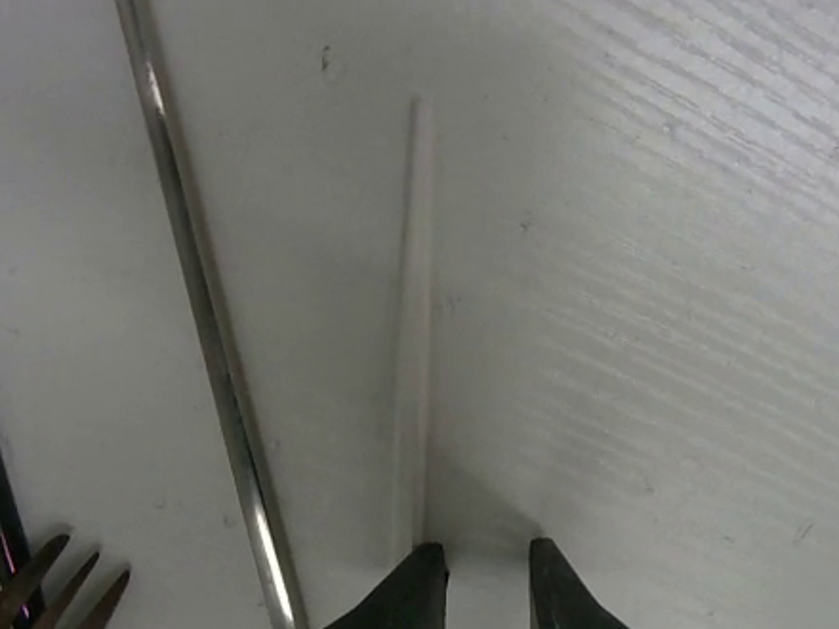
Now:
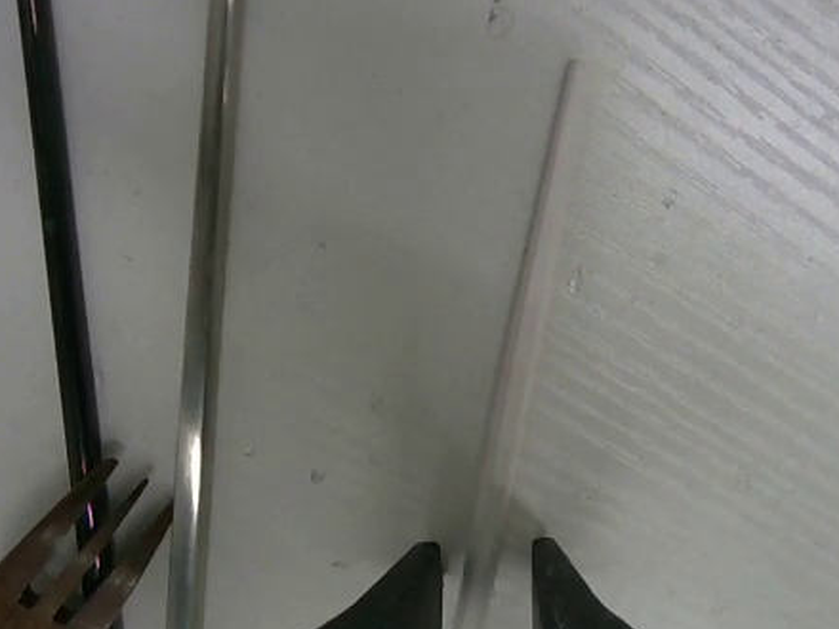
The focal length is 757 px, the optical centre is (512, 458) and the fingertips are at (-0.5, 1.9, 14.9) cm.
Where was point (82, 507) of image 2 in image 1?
[35, 584]
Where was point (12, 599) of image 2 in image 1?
out of view
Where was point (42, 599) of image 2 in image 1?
out of view
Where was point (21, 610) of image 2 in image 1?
out of view
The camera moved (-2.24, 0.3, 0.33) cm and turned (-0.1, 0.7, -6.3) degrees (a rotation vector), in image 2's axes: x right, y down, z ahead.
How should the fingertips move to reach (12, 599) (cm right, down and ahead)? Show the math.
In image 1: out of view, so can't triangulate
Depth ≈ 14.9 cm
Right of the camera ≈ -10.0 cm
Down from the camera ≈ 2.8 cm
Offset = (right, down, depth) − fingertips = (-10.0, 2.8, 14.9) − (-0.5, 1.9, 14.9) = (-9.5, 0.9, 0.0) cm
Between the fingers? no
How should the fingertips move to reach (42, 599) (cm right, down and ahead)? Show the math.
In image 1: out of view, so can't triangulate
Depth ≈ 15.1 cm
Right of the camera = (x − centre x) × depth / focal length = (42 − 512) × 15.1 / 757 = -9.4 cm
Down from the camera = (y − centre y) × depth / focal length = (599 − 458) × 15.1 / 757 = 2.8 cm
Offset = (right, down, depth) − fingertips = (-9.4, 2.8, 15.1) − (-0.5, 1.9, 14.9) = (-8.9, 0.9, 0.2) cm
Between the fingers? no
